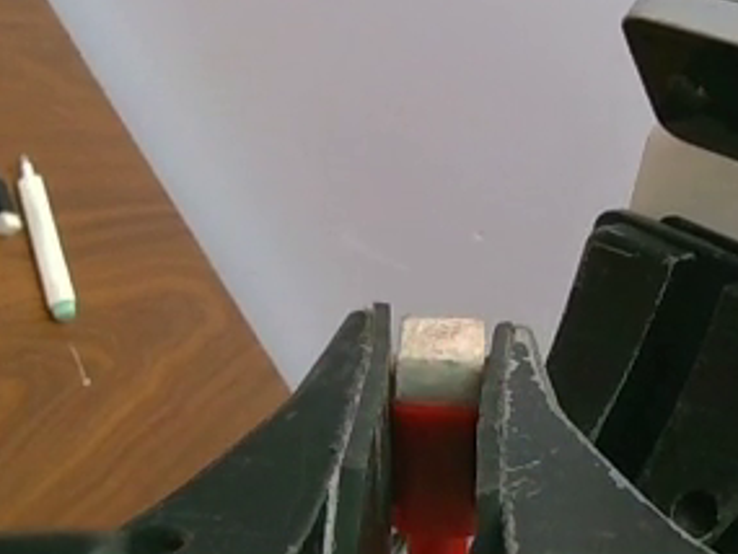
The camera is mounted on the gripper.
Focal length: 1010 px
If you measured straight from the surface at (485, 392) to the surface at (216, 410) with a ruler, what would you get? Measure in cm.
Approximately 53.6 cm.

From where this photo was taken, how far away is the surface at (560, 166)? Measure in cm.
About 75.2 cm from the camera.

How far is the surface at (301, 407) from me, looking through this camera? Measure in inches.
4.5 in or so.

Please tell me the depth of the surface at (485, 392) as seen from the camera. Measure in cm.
12.0 cm, roughly.

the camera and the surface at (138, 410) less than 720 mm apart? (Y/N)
Y

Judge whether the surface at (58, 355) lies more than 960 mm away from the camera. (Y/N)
N

